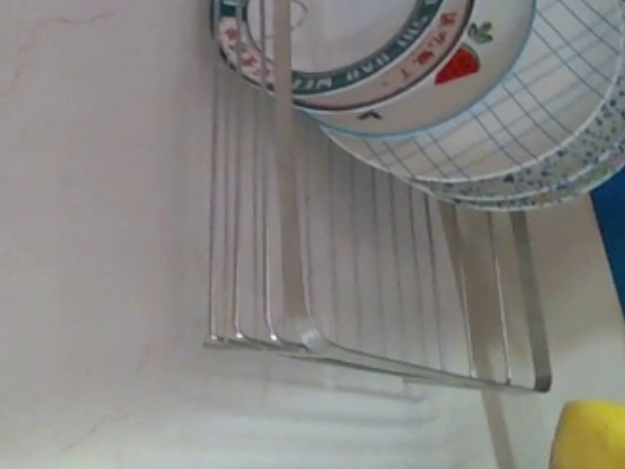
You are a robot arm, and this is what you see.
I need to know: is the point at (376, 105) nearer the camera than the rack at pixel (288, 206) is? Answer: No.
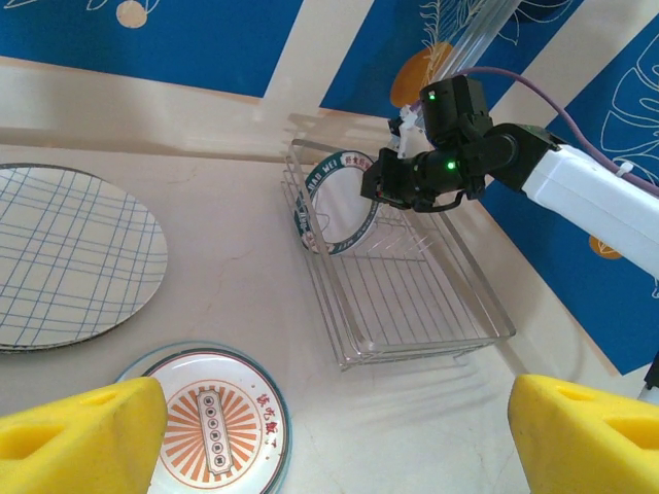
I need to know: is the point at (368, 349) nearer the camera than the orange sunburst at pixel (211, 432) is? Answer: No.
